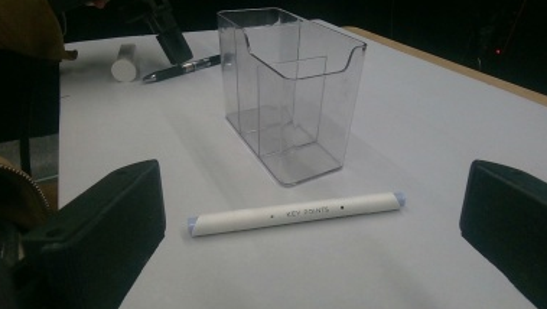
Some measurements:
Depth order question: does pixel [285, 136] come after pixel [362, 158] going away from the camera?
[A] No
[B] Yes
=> A
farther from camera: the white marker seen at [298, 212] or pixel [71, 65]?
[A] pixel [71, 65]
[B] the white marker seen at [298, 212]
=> A
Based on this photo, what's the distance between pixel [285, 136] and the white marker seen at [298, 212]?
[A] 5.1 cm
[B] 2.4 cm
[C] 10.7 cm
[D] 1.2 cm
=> A
